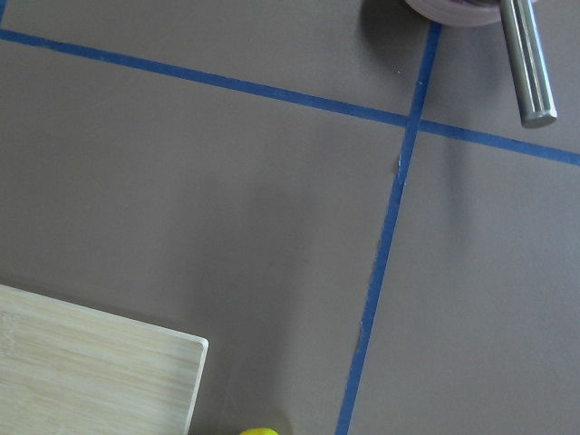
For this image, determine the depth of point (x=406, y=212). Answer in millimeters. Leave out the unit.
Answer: 369
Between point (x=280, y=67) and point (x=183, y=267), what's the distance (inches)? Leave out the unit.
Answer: 8.0
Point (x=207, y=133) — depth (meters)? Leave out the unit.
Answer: 0.384
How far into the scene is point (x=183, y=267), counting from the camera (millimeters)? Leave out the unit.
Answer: 377
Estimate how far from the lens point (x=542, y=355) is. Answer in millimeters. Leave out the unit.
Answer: 355
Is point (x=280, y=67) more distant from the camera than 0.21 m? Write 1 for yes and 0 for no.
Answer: 1
